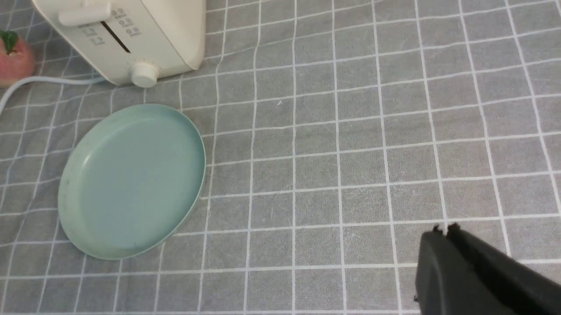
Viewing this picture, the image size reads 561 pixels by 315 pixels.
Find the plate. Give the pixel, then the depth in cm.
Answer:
[131, 180], 48.0 cm

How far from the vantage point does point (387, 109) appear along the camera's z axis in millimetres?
434

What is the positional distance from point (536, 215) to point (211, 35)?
1.435ft

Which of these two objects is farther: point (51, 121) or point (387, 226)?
point (51, 121)

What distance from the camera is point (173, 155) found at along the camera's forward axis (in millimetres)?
476

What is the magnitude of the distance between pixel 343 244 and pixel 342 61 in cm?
21.8

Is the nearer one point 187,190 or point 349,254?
point 349,254

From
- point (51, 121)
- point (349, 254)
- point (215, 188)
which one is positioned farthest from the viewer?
point (51, 121)

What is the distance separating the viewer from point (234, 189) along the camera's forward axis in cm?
44.3

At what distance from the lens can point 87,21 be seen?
0.394 meters

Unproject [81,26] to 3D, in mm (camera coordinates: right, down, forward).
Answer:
(-213, -143, 411)

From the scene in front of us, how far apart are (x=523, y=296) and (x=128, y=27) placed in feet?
1.433

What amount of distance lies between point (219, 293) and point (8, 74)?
434 millimetres

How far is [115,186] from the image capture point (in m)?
0.482

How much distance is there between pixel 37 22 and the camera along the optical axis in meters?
0.651

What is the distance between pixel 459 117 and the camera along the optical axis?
0.408 m

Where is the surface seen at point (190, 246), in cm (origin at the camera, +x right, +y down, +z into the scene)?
(-10.6, 8.9, 43.0)

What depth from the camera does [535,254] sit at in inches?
13.53
